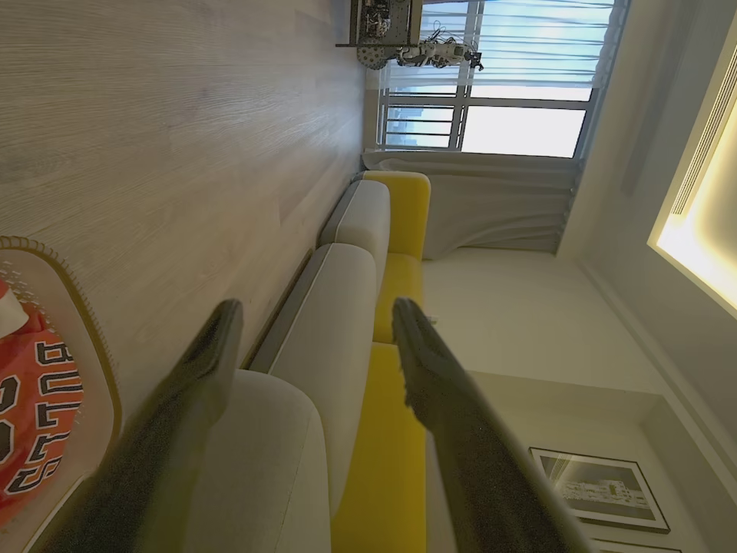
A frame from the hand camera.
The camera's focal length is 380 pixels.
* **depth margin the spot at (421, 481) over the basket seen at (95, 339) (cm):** 117
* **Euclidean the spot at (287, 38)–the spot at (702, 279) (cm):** 304
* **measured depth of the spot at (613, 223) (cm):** 373
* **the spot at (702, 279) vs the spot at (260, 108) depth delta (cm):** 159
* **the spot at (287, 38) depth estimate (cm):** 129
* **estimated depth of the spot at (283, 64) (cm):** 128
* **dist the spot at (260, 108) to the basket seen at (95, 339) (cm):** 96
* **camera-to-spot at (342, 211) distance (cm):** 227
